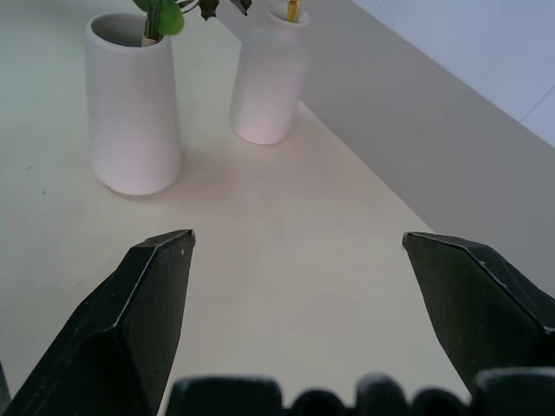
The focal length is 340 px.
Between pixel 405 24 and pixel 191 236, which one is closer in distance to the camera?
pixel 191 236

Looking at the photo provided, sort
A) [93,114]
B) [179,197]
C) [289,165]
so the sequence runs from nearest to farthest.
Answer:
[93,114] < [179,197] < [289,165]

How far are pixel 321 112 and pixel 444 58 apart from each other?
323 mm

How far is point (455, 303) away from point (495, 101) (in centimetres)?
68.0

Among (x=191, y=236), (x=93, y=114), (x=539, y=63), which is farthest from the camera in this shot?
(x=539, y=63)

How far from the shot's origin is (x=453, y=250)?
0.252ft

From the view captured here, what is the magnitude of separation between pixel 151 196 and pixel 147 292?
0.947ft

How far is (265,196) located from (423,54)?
619 millimetres

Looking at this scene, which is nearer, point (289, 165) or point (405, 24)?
point (289, 165)

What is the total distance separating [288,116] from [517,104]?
449 millimetres

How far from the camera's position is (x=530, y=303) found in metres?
0.060

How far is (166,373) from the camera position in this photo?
3.01 inches

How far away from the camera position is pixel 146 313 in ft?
0.219

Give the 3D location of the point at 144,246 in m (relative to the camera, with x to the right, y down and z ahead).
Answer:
(-0.030, 0.009, 0.078)

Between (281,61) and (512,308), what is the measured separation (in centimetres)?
33.7

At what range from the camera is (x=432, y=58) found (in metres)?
0.706

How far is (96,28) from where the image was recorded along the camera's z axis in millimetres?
244

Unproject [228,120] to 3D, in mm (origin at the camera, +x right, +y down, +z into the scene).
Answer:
(-59, -115, 450)

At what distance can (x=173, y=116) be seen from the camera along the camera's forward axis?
0.972ft

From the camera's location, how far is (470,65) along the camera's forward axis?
2.055 feet

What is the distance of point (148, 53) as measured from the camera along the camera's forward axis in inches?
9.41

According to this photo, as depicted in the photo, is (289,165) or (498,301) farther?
(289,165)

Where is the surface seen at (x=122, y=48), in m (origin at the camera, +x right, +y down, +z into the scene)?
(-0.103, -0.109, 0.231)
